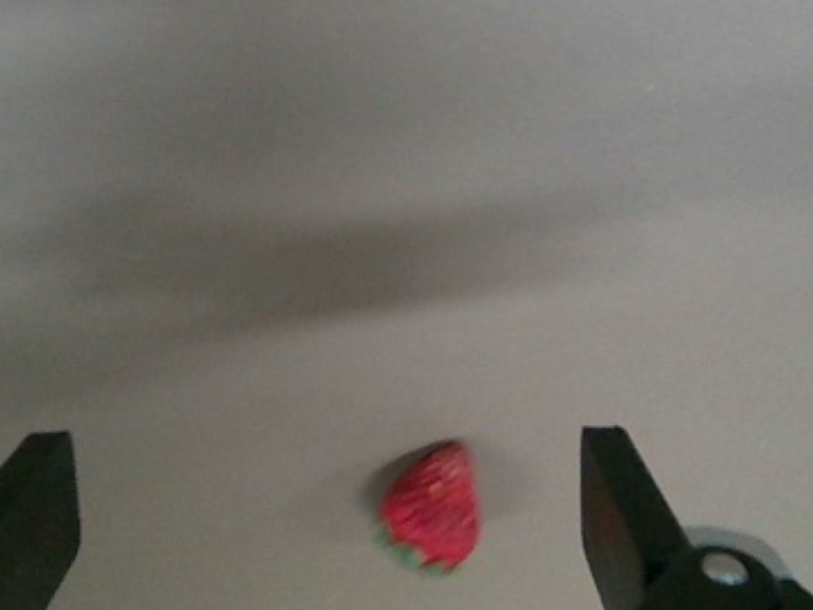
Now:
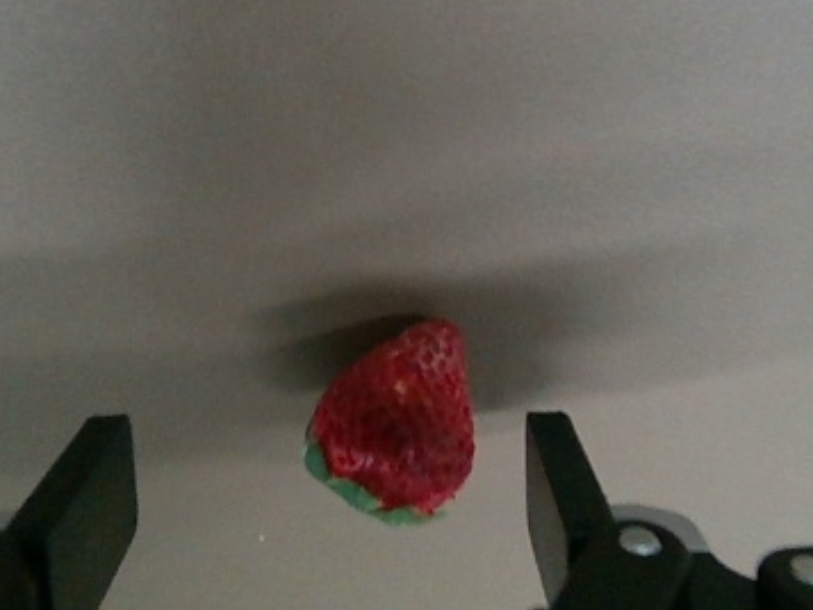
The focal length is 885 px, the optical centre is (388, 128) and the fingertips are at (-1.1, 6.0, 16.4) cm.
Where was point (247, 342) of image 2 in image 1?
[322, 473]
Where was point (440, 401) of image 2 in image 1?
[459, 496]
